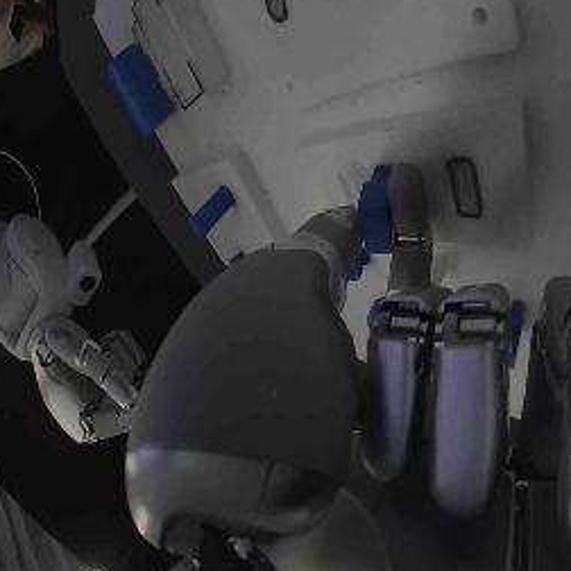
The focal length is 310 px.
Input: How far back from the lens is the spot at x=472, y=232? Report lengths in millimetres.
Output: Roughly 115 mm.
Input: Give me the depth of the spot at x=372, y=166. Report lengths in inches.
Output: Roughly 5 in.
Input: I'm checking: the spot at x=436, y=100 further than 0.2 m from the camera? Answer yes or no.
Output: No.
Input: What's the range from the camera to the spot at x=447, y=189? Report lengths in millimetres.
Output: Roughly 110 mm.
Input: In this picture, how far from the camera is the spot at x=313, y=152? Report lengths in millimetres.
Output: Roughly 154 mm.
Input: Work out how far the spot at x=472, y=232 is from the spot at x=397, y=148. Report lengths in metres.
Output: Roughly 0.04 m.
